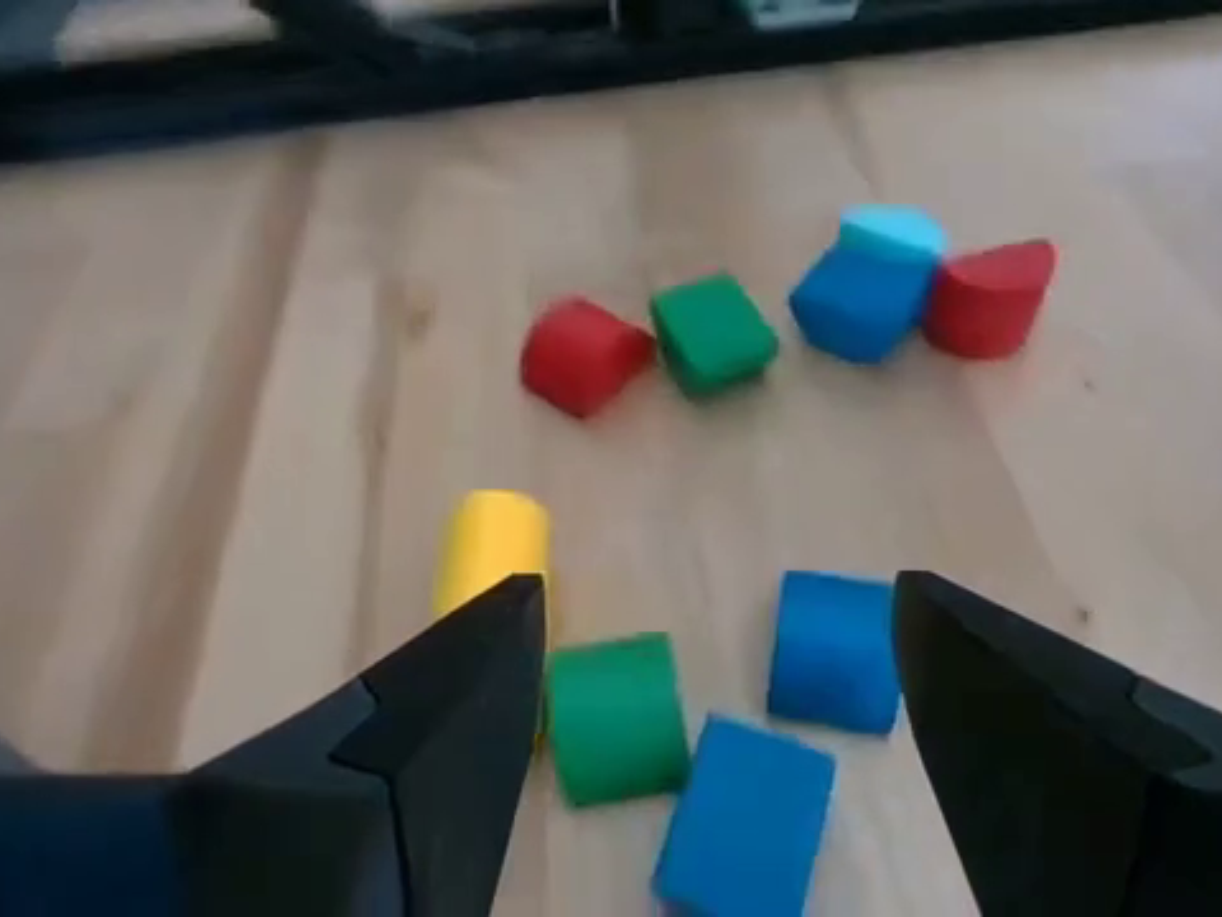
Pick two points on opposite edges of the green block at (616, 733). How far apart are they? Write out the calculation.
Real size ~ 3.5 cm
Edges: (602, 642), (627, 797)
Apparent size = sqrt((627 - 602)**2 + (797 - 642)**2) = 157 px
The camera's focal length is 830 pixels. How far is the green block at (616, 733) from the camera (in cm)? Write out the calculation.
Depth = focal length * real size / apparent size = 830 * 3.5 / 157 = 18.5 cm
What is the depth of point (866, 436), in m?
0.254
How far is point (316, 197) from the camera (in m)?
0.363
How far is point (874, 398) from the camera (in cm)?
26.3
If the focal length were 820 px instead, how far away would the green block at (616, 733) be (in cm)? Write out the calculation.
Depth = focal length * real size / apparent size = 820 * 3.5 / 157 = 18.3 cm
